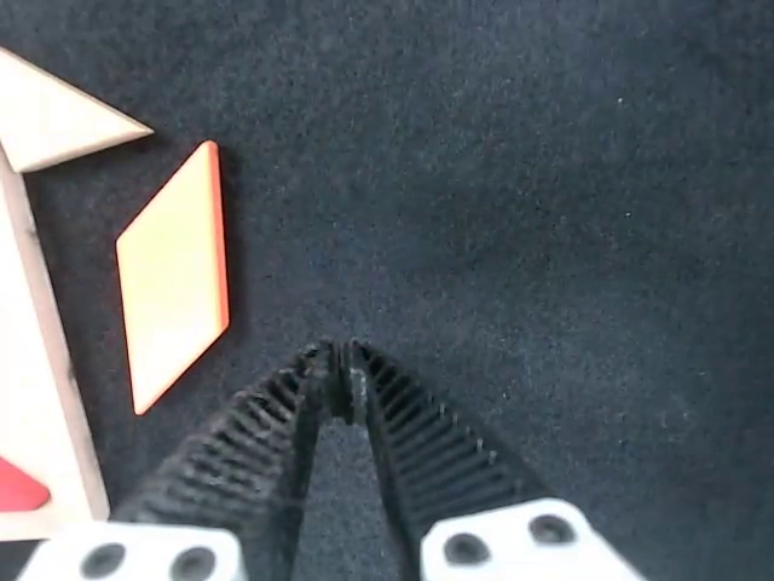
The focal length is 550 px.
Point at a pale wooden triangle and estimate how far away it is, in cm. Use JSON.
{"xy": [55, 115], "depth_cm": 13.5}
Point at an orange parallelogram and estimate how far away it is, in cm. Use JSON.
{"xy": [175, 272], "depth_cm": 14.3}
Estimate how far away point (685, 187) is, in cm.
14.2
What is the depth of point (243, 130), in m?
0.142
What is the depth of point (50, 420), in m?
0.158
